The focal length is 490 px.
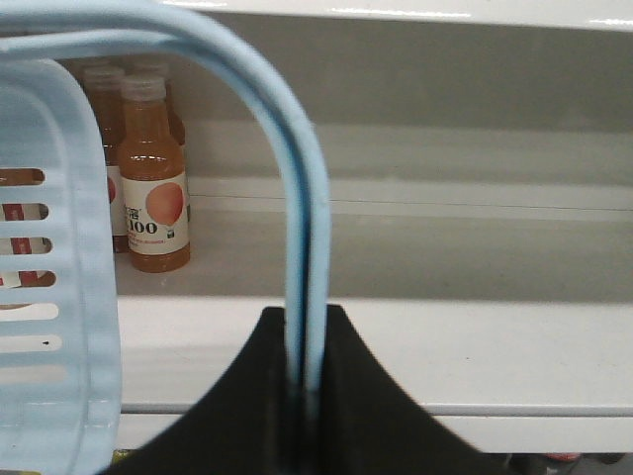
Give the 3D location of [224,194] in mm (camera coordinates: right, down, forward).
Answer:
(-104, -29, 622)

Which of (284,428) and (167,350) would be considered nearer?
(284,428)

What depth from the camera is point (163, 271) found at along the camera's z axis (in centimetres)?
50.2

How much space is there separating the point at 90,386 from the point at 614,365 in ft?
1.324

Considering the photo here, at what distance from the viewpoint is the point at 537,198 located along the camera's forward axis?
67.3 centimetres

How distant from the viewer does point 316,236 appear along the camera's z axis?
0.100 m

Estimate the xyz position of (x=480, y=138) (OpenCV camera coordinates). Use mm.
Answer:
(227, -103, 637)

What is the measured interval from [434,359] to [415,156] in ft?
1.037

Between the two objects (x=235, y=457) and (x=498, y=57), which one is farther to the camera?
(x=498, y=57)

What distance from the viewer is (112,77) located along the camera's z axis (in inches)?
18.36

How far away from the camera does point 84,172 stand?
21.6 cm

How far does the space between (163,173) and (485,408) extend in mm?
340

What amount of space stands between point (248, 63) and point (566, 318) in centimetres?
47.5

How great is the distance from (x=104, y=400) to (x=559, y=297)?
17.24 inches

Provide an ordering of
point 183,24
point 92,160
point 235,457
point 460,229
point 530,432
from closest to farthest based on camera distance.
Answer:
point 235,457
point 183,24
point 92,160
point 530,432
point 460,229

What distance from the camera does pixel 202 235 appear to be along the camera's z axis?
0.577m

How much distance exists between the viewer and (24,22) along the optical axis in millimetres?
101

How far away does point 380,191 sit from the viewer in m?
0.672

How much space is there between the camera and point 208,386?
380mm

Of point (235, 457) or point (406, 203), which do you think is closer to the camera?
point (235, 457)

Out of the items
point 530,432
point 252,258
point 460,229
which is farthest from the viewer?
point 460,229

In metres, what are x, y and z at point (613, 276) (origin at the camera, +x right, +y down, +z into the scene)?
(0.339, 0.065, 0.543)

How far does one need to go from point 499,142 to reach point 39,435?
0.587 meters
